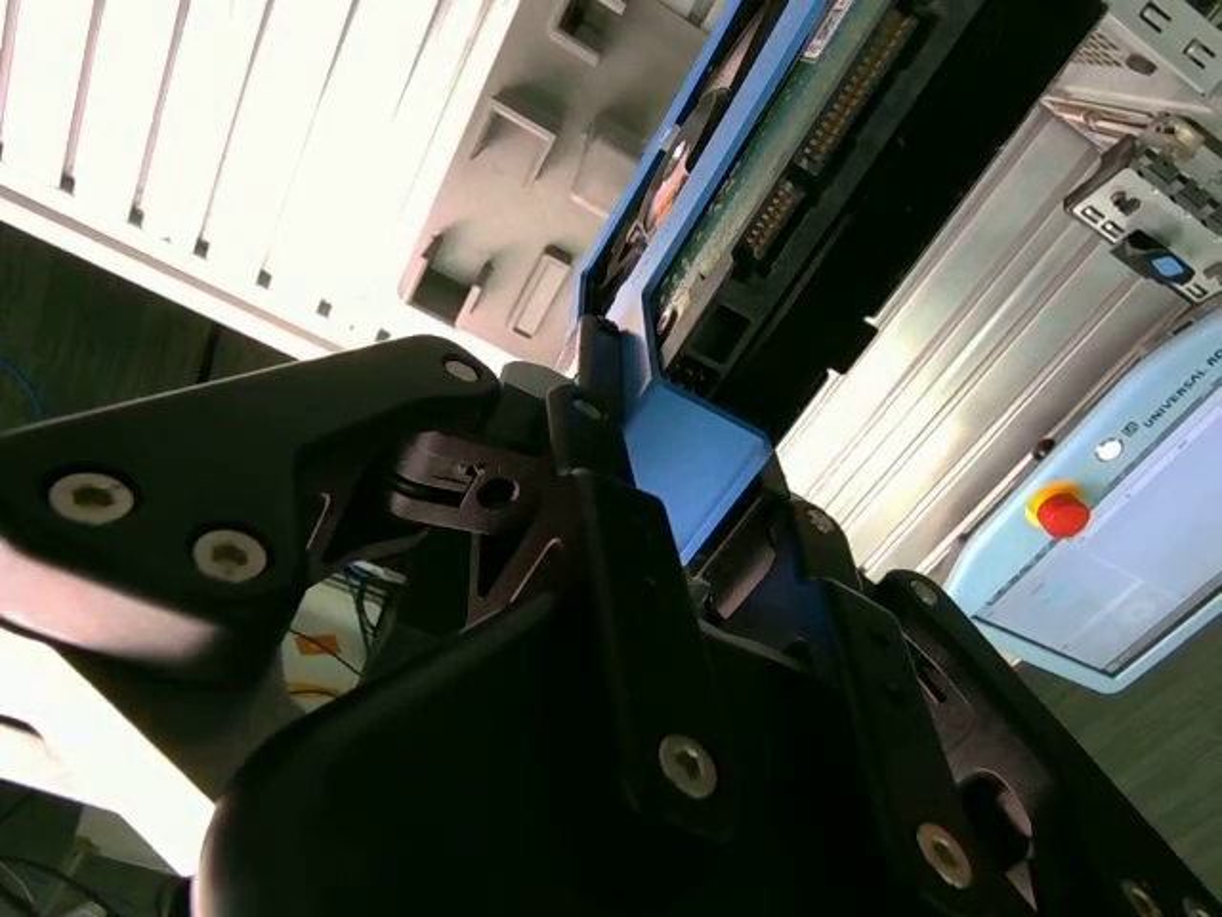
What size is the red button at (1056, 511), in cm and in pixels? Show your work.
Physical span ≈ 3.8 cm
Edges: (1043, 486), (1071, 538)
Apparent span = sqrt((1071 - 1043)^2 + (538 - 486)^2) = 59 px
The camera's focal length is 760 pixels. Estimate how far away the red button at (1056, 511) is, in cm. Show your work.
Depth = focal length * physical span / apparent span = 760 * 3.8 / 59 = 48.9 cm
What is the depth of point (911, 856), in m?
0.070
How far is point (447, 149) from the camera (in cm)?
43.5
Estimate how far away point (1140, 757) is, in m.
1.965
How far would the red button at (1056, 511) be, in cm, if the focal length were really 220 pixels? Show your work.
Depth = focal length * physical span / apparent span = 220 * 3.8 / 59 = 14.2 cm
